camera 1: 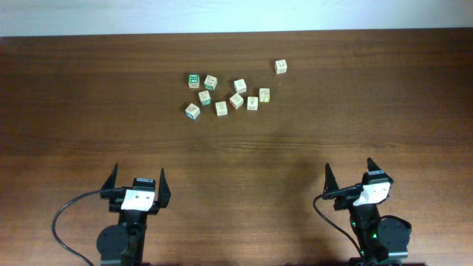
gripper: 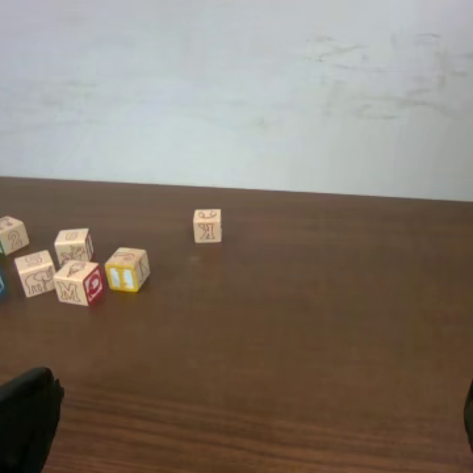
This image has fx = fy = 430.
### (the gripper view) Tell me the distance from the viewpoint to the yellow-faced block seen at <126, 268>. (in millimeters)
403

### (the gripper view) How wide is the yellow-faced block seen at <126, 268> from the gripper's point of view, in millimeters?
41

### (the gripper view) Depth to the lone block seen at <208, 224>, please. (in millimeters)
485

